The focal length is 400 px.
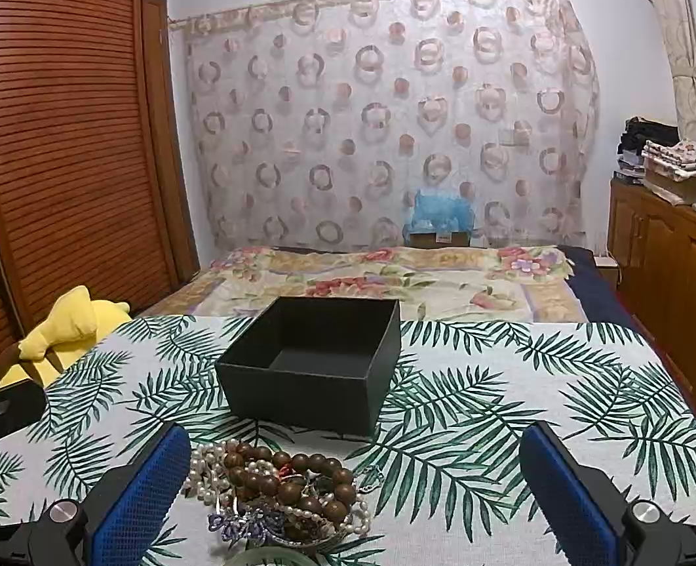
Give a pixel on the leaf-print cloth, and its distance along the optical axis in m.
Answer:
(489, 429), 0.284 m

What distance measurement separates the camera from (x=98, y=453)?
29.1 centimetres

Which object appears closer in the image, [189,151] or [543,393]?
[543,393]

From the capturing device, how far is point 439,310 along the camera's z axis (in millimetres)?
1119

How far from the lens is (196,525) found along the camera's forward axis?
225 millimetres

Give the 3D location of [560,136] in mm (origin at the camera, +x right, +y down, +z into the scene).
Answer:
(1104, -790, 1824)

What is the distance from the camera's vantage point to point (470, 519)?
0.212m

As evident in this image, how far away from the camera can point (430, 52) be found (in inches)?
73.13

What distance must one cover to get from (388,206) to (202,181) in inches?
45.51

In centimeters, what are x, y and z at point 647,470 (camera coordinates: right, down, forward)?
(21.7, 13.0, 20.9)

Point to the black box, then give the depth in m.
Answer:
(311, 361), 0.402 m

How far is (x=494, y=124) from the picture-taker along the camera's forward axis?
6.306ft

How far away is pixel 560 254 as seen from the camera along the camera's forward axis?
135.7cm

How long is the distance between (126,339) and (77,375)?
0.094 meters

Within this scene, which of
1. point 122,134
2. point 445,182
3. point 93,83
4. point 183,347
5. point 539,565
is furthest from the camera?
point 445,182

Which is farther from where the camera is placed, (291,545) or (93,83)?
(93,83)

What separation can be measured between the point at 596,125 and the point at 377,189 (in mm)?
1295

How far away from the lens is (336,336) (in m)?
0.407

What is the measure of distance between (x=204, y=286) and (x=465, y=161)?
1.479m
